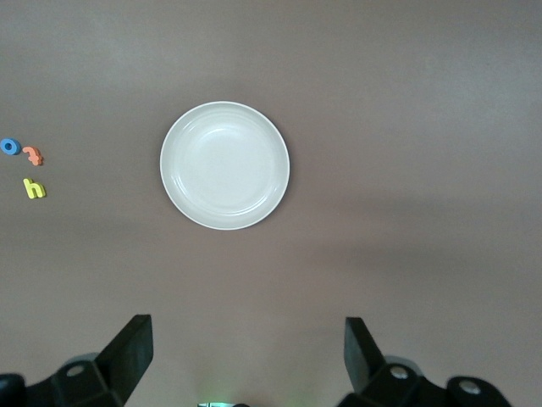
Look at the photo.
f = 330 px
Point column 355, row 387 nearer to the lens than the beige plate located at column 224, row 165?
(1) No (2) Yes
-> (2) Yes
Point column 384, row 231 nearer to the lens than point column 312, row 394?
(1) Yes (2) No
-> (1) Yes
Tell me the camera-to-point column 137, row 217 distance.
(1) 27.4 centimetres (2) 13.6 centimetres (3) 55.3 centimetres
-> (3) 55.3 centimetres
